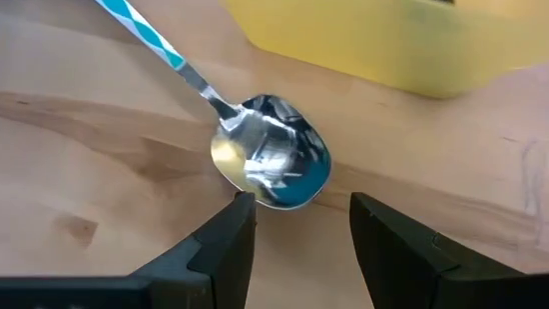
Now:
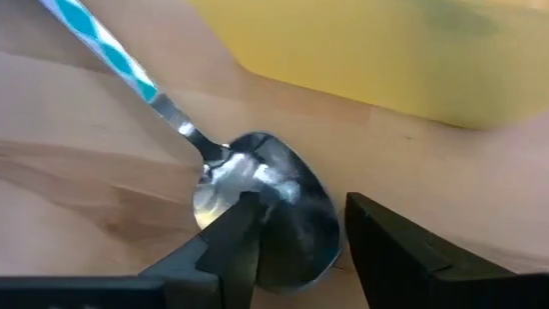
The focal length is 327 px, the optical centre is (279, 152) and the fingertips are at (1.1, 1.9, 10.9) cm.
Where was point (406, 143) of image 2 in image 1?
[381, 108]
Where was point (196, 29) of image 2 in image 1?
[213, 9]
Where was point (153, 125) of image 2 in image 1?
[177, 89]
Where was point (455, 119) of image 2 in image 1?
[419, 88]
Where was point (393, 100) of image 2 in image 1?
[373, 74]
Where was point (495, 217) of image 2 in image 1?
[449, 169]
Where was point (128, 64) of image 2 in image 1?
[157, 38]
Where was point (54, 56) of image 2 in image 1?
[91, 31]
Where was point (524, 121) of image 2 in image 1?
[478, 92]
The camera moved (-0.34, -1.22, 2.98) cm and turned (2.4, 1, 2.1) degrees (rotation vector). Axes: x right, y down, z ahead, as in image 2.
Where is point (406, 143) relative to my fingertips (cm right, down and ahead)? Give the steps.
Match in image 1: (381, 108)
Lens distortion: small
With the camera's turn undone = (381, 108) rotated by (-2.4, -1, -2.1) degrees = (373, 119)
Parallax in x = 373 - 406 = -33 px
Pixels from centre = 373 - 279 = 94 px
Depth = (focal length * move right - pixels from centre * move ahead) / parallax = (327 * (-0.34) - 94 * 2.98) / (-33) = (-111.18 - 280.12) / (-33) = -391.3 / (-33) = 11.9 cm
Right of the camera = (x - centre x) * depth / focal length = (406 - 279) * 11.9 / 327 = 4.6 cm
Down from the camera = (y - centre y) * depth / focal length = (143 - 152) * 11.9 / 327 = -0.3 cm
From the fingertips = (right, down, depth) - fingertips = (4.6, -0.3, 11.9) - (1.1, 1.9, 10.9) = (3.5, -2.2, 1.0) cm
Would closing now pinch that exact spot? no
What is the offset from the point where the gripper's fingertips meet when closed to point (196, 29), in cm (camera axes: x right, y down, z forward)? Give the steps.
Match in image 1: (213, 9)
Lens distortion: small
With the camera's turn undone = (213, 9) rotated by (-2.4, -1, -2.1) degrees = (203, 27)
Parallax in x = 203 - 196 = 7 px, too small to triangulate
Depth by eye ~ 15.1 cm
Right of the camera = (x - centre x) * depth / focal length = (196 - 279) * 15.1 / 327 = -3.8 cm
Down from the camera = (y - centre y) * depth / focal length = (29 - 152) * 15.1 / 327 = -5.7 cm
From the fingertips = (right, down, depth) - fingertips = (-3.8, -5.7, 15.1) - (1.1, 1.9, 10.9) = (-4.9, -7.6, 4.2) cm
Would closing now pinch that exact spot? no
